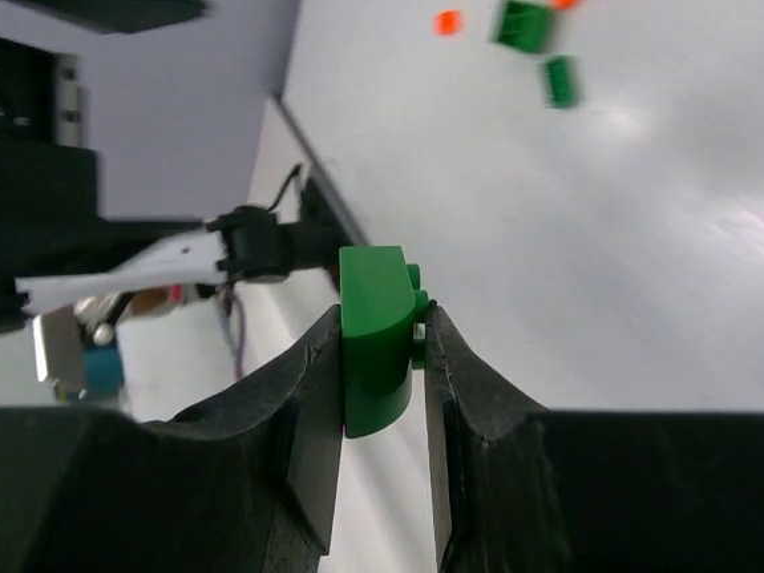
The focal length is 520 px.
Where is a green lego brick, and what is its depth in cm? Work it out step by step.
Position in the image: (524, 24)
Opposite edges: (498, 20), (549, 32)
Size in the image = √((549 − 498)² + (32 − 20)²) = 52 px
Actual size ≈ 3.7 cm
Distance = focal length × actual size ÷ size in the image = 520 × 3.7 ÷ 52 = 37.0 cm
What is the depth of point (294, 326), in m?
0.87
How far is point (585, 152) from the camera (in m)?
0.35
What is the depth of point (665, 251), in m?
0.31
